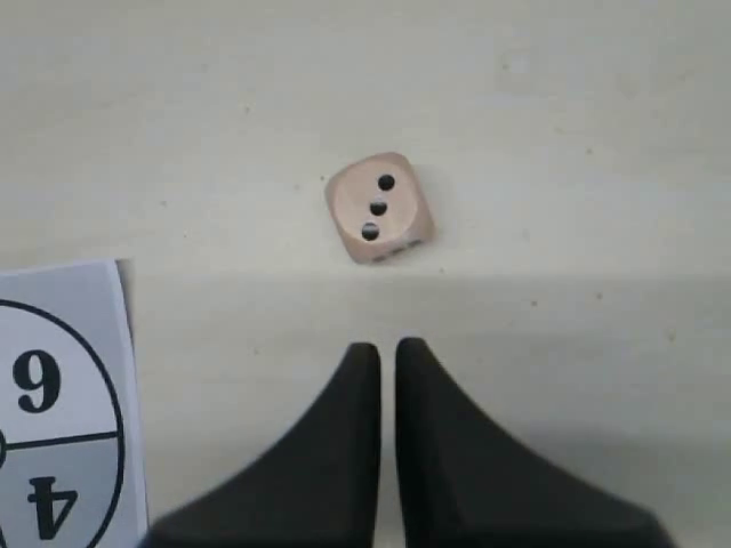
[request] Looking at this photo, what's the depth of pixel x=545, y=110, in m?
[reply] 0.195
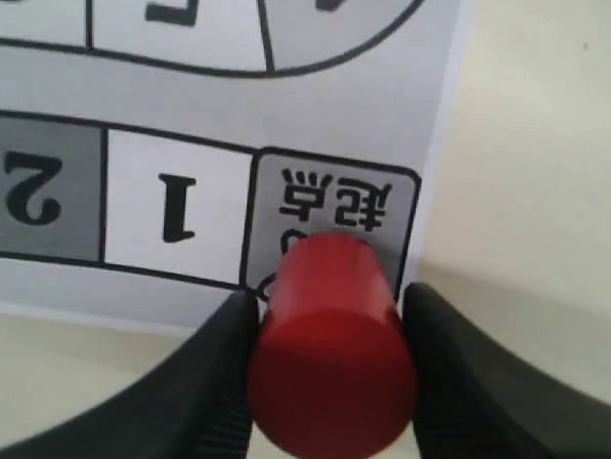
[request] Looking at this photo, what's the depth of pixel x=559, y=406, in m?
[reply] 0.066
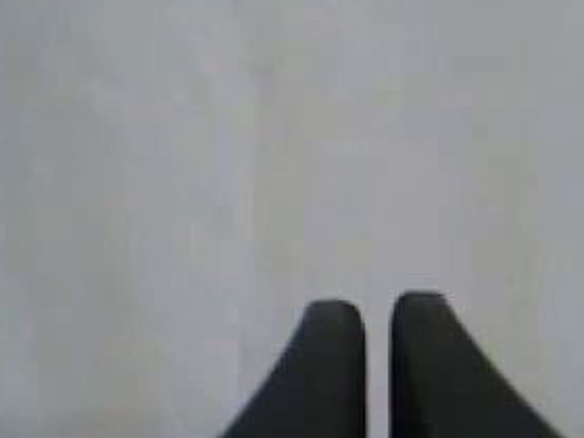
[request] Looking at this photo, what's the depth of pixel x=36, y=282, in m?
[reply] 0.773
